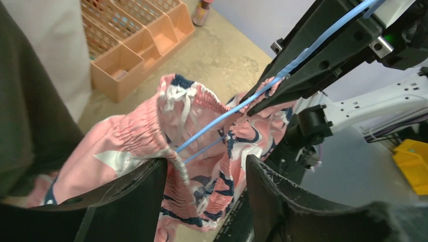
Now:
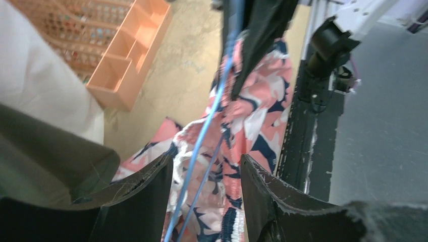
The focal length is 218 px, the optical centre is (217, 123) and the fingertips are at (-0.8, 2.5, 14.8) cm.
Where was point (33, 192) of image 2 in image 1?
[10, 148]
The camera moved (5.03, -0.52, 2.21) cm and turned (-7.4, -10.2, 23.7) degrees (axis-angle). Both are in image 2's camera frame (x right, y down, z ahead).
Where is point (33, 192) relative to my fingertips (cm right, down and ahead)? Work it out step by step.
In image 1: (10, 148)
Lens distortion: small
With the camera's turn undone = (10, 148) rotated by (7.4, 10.2, -23.7) degrees = (94, 181)
Disparity in x = 94 - 33 = 61 px
Pixels from centre = 94 - 217 = -123 px
Depth = (focal length * move right - pixels from centre * move ahead) / disparity = (218 * 5.03 - (-123) * 2.21) / 61 = (1096.54 - (-271.83)) / 61 = 1368.37 / 61 = 22.4 cm
Right of the camera ≈ -19.2 cm
Down from the camera ≈ 7.3 cm
From the fingertips = (right, down, depth) - fingertips = (-19.2, 7.3, 22.4) - (-0.8, 2.5, 14.8) = (-18.4, 4.8, 7.6) cm
If I closed now, would that point be between the fingertips? no
